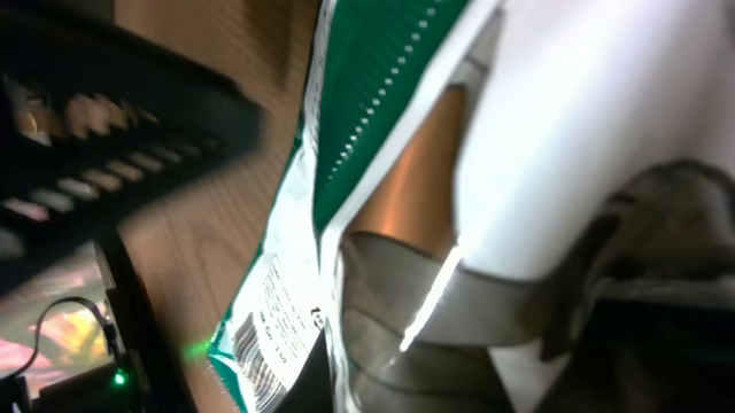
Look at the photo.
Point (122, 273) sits 15.2 inches from the camera.
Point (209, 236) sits 8.0 inches from the camera.
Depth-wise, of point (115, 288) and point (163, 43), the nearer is point (163, 43).
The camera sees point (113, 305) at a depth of 14.0 inches.
